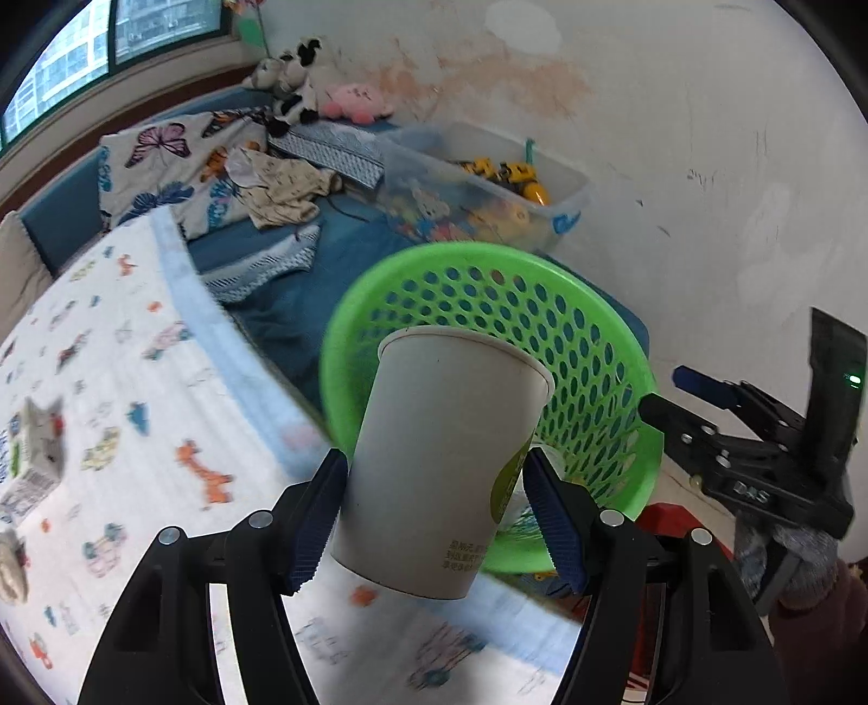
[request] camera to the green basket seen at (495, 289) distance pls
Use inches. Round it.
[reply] 13
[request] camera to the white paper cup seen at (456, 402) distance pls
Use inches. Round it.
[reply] 4
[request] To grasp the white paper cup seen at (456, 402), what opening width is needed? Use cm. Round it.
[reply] 5
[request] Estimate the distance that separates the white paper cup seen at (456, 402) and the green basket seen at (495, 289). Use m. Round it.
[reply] 0.25
